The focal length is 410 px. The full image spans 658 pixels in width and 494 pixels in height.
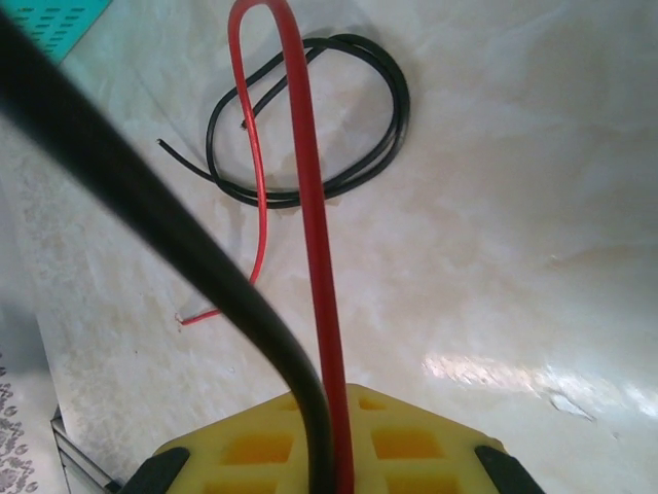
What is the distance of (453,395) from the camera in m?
0.15

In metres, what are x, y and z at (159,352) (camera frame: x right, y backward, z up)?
(-0.128, -0.303, -0.076)

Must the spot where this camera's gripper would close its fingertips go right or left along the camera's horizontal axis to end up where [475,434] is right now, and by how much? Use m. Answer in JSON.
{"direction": "right", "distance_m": 0.024}

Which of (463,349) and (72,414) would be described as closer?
(463,349)

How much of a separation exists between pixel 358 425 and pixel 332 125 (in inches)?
4.70

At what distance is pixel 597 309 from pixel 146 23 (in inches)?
10.09

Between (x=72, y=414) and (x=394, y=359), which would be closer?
(x=394, y=359)

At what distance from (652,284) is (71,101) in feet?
0.42

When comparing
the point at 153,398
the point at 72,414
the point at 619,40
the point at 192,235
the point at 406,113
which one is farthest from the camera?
the point at 72,414

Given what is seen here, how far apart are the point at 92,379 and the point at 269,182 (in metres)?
0.37

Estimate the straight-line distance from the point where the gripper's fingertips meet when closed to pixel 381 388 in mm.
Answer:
82

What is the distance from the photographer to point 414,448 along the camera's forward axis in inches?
2.74

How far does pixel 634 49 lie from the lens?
0.10 m

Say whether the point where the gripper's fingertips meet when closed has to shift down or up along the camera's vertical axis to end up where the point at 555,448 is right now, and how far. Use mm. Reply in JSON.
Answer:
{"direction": "down", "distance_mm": 28}

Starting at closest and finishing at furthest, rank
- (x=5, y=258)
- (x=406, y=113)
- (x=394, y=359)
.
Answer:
(x=406, y=113), (x=394, y=359), (x=5, y=258)

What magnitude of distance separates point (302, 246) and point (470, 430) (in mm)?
123

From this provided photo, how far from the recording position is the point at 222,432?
0.224ft

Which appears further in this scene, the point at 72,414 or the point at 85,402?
the point at 72,414

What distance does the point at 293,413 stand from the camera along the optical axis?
7.3cm

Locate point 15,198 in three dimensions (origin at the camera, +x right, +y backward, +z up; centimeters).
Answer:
(-37.3, -47.6, 6.3)

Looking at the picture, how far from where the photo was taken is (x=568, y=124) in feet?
0.35

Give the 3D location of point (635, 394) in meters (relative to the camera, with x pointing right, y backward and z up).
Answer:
(0.085, -0.111, -0.040)

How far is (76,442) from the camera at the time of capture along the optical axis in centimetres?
52.6

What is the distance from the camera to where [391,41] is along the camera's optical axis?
0.14 m

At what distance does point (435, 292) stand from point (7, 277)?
2.140 feet

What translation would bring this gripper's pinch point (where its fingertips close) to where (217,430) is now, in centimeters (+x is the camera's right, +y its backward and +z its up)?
(-2.0, 2.4, 0.4)

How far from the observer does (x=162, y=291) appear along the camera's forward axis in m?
0.28
